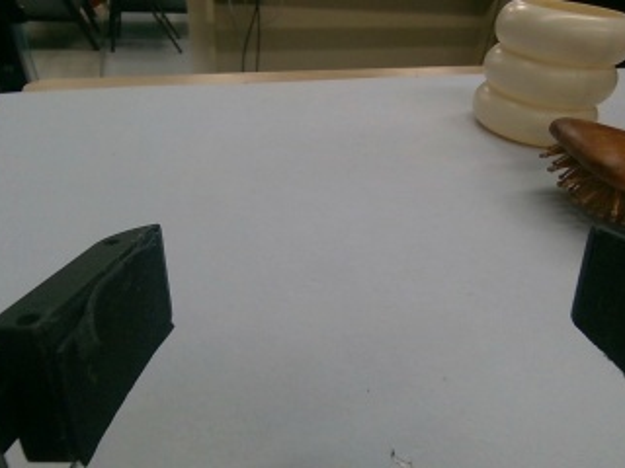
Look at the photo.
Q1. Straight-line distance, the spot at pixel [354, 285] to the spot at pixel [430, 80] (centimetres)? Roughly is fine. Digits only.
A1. 36

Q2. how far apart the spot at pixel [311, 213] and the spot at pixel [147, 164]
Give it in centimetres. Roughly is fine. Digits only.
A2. 11

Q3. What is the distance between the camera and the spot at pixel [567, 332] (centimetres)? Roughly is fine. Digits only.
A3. 18

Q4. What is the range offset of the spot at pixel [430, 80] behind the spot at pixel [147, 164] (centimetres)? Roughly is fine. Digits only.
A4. 20

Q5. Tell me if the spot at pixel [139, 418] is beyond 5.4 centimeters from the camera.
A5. yes

